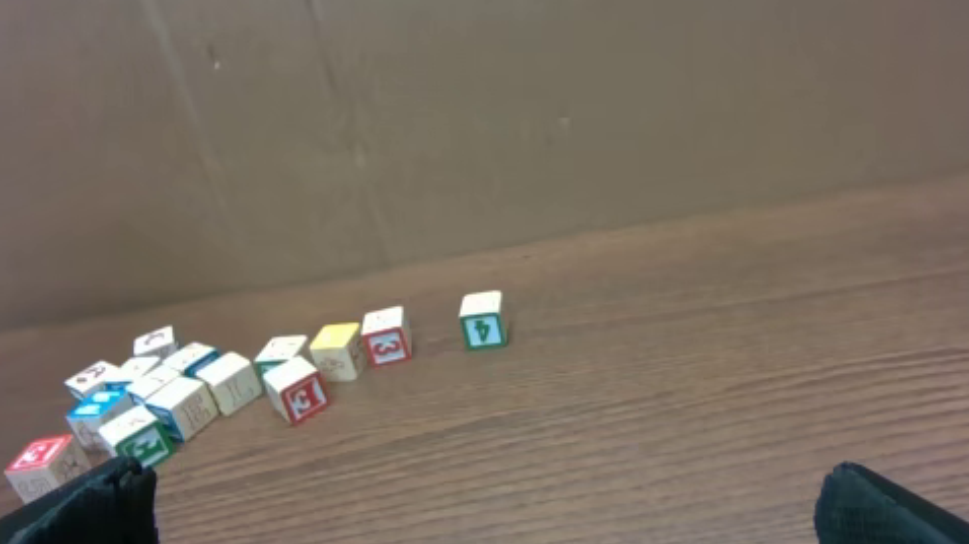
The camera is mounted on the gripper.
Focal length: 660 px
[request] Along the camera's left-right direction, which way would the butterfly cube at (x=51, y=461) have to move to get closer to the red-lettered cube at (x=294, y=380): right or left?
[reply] right
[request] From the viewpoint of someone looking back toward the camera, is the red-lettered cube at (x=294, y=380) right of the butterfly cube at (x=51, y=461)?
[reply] no
